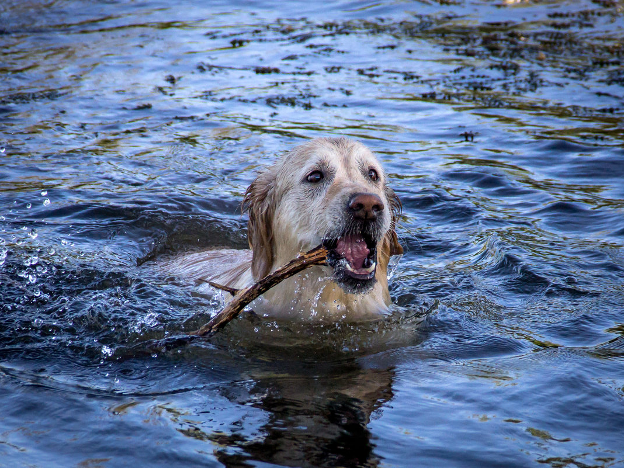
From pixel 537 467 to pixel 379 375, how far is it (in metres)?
1.39

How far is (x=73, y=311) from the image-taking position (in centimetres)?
583

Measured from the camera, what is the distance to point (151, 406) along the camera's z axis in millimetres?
4263

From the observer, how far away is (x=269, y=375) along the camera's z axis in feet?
15.7

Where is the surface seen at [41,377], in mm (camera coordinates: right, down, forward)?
(-1730, 916, 4617)

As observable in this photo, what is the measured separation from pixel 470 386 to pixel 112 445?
2.22 meters

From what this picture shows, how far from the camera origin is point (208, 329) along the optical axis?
4.83 meters

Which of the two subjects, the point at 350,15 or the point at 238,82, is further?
the point at 350,15

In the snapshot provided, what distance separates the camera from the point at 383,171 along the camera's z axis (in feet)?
19.7

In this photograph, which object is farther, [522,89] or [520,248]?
[522,89]

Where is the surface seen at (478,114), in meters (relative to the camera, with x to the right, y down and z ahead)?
(2.70, -1.93, 11.60)

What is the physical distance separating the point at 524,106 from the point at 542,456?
895 cm

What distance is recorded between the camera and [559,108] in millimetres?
11590

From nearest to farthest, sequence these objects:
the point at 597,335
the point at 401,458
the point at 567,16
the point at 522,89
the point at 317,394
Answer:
the point at 401,458 → the point at 317,394 → the point at 597,335 → the point at 522,89 → the point at 567,16

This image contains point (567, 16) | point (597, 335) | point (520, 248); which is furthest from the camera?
point (567, 16)

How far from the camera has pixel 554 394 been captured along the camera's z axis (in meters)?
4.46

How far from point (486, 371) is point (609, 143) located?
6.47 meters

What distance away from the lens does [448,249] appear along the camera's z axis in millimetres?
7675

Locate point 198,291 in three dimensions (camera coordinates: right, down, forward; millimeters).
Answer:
(-1036, 522, 6564)

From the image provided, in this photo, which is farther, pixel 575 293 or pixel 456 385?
pixel 575 293

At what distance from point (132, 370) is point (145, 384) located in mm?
246

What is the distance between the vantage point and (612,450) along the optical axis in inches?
151

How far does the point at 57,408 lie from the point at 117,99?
30.5ft
